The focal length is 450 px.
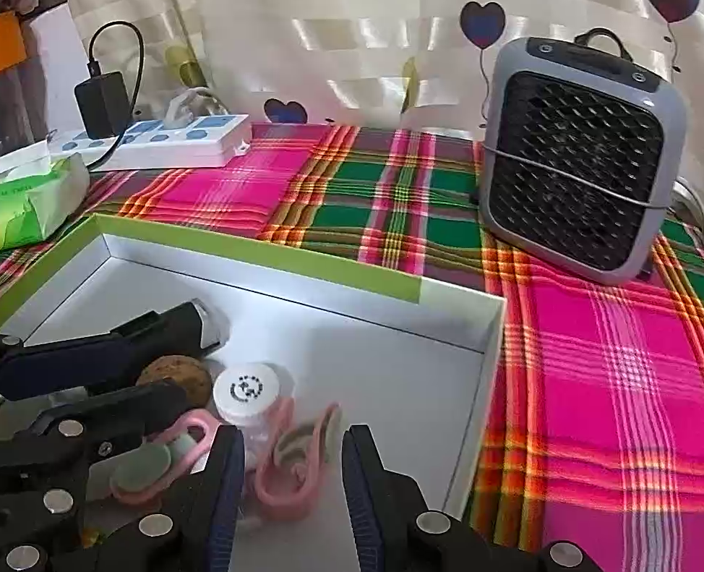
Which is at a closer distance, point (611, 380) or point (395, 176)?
point (611, 380)

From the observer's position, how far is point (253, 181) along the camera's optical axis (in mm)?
345

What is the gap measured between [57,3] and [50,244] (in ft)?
1.276

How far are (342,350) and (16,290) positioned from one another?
0.598ft

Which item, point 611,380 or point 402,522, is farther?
point 611,380

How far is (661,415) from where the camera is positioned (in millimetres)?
175

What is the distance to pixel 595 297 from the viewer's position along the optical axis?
242 mm

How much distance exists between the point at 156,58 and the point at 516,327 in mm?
443

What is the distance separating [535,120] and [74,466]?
0.839ft

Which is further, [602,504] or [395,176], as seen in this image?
[395,176]

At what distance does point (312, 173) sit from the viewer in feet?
1.169

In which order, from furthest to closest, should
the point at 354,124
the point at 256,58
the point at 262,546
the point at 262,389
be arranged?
the point at 354,124 → the point at 256,58 → the point at 262,389 → the point at 262,546

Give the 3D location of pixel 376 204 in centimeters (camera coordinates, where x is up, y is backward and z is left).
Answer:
(5.9, -31.7, -1.8)

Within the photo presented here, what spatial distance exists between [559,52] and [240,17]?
0.986ft

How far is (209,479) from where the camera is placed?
0.088m

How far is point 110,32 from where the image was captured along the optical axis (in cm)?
38.8

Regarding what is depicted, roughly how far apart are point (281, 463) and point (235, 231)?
18.3 cm

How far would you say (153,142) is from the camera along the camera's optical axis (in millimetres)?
369

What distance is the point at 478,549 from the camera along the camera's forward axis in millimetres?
69

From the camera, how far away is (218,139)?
35.8 centimetres

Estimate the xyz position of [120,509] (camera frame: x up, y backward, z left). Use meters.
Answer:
(-0.085, -0.138, 0.087)

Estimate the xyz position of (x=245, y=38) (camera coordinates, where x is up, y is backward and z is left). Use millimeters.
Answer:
(246, -381, 95)

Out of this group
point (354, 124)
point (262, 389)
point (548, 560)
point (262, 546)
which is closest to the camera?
point (548, 560)
